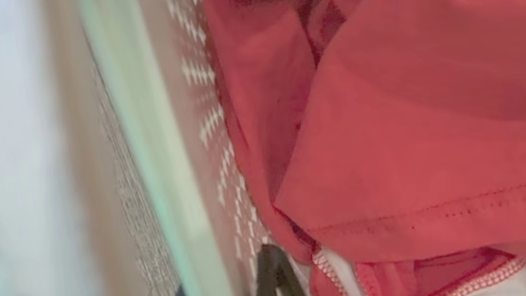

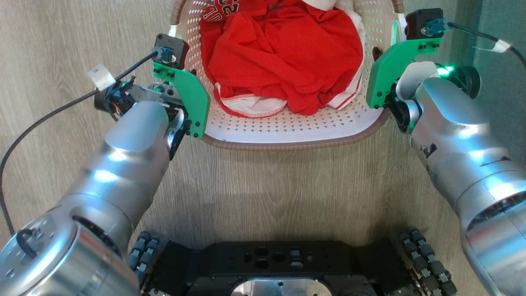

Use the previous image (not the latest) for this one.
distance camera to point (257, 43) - 6.1 inches
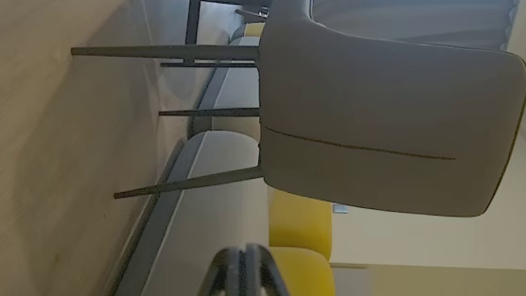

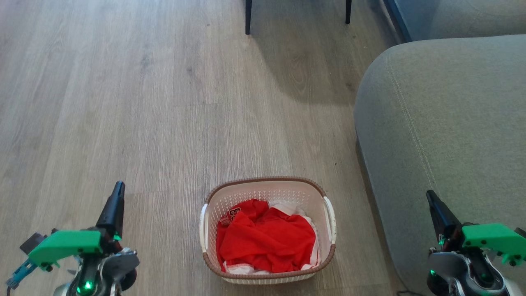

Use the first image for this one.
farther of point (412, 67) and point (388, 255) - point (388, 255)
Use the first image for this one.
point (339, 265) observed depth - 6.0 inches
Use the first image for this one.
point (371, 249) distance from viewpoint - 5.7 inches
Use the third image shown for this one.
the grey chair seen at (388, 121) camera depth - 39.0 inches
